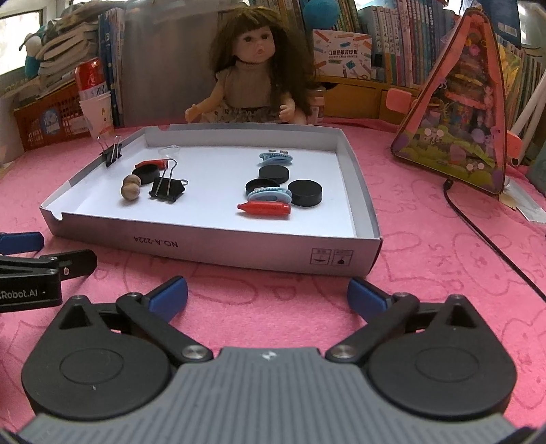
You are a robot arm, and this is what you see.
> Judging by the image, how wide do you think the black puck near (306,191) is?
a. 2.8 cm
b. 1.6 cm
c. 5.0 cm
a.
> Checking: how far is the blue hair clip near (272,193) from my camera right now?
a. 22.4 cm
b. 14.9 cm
a.
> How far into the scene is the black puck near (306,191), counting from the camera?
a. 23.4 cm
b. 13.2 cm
a.
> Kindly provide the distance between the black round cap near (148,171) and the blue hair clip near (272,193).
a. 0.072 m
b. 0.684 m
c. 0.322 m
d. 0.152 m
d.
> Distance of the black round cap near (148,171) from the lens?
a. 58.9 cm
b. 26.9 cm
b.
